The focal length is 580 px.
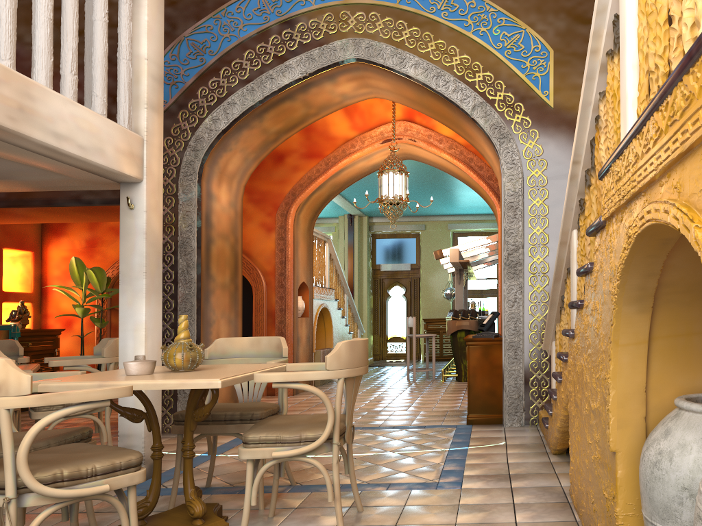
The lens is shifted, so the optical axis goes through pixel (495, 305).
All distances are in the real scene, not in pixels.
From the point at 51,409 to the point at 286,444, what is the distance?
298 centimetres

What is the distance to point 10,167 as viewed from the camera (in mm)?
4505

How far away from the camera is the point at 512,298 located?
6.82 meters

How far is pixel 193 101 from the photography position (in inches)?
274

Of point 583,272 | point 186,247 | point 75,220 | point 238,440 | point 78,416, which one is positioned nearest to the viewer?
point 583,272

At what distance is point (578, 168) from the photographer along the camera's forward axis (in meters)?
3.85

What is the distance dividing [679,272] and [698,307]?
8.9 inches

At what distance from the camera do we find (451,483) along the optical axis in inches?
179

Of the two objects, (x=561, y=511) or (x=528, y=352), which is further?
(x=528, y=352)

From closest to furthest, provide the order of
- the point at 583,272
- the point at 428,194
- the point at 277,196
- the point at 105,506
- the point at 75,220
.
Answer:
1. the point at 583,272
2. the point at 105,506
3. the point at 75,220
4. the point at 277,196
5. the point at 428,194

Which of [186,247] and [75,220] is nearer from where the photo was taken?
[186,247]

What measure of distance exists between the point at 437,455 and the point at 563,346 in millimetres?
1592

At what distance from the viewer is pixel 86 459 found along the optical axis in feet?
8.89

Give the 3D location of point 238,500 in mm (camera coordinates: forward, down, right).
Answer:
(4224, 1416, -1810)

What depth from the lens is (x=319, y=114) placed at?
26.2ft

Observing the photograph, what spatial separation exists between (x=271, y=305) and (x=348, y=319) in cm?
446

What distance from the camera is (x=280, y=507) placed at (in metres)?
4.03

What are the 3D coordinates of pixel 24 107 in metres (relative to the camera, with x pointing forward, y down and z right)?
(3.59, -1.22, -2.90)

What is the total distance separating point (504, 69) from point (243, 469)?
5167mm

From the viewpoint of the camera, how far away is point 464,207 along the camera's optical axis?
16.7 metres

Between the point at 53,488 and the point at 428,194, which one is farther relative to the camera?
the point at 428,194

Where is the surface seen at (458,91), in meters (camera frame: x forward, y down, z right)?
(6.87, -2.51, -0.43)

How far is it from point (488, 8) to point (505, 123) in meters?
1.40
